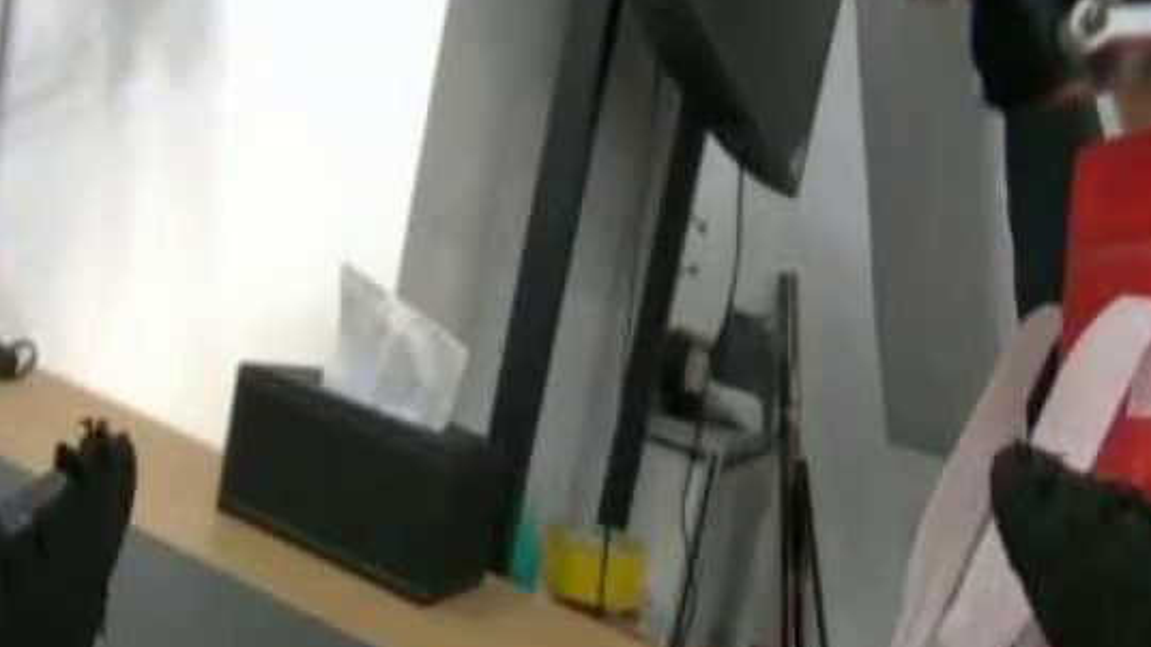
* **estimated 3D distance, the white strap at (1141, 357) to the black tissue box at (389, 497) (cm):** 59.8
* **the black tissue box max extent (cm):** 23.5
